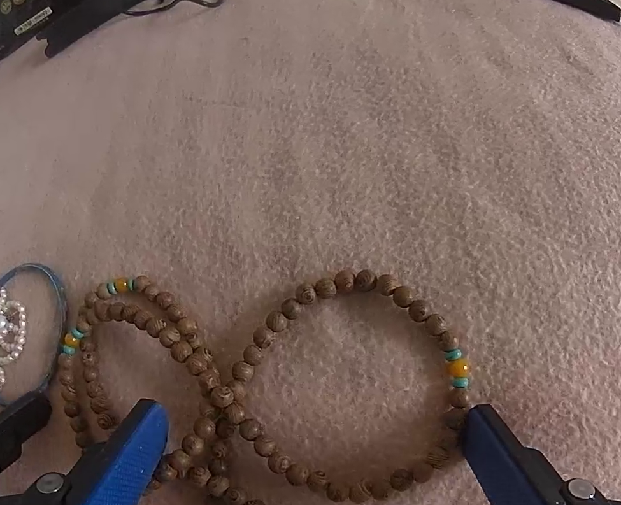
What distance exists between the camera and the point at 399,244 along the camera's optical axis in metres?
0.129

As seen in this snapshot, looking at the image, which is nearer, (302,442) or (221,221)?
(302,442)

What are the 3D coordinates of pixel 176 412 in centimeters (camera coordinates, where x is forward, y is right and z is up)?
(11.8, -4.5, -5.3)

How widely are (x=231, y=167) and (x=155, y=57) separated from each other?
0.376 ft

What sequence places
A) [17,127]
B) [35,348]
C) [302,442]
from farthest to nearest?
1. [17,127]
2. [35,348]
3. [302,442]

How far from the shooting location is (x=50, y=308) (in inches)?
5.72

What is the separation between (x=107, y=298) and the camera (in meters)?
0.137

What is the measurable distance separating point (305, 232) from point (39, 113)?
0.721ft

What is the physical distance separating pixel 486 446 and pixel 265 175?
0.395 ft

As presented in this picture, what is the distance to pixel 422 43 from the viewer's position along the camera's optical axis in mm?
170

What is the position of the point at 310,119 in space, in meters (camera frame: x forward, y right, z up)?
(0.158, 0.000, 0.056)

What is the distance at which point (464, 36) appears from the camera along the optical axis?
0.169 meters

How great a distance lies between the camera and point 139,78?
0.646 feet

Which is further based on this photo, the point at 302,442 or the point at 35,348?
the point at 35,348

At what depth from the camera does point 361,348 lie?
11.8 centimetres

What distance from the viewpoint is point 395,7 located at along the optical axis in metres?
0.186

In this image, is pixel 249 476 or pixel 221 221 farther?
pixel 221 221

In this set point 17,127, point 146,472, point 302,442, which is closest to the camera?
point 146,472

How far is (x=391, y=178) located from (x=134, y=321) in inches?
4.16

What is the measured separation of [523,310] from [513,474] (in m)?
0.058

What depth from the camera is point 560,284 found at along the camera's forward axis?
11.4 centimetres

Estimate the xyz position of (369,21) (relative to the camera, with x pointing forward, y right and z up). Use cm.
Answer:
(18.3, 3.1, 12.5)

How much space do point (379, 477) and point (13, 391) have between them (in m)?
0.160
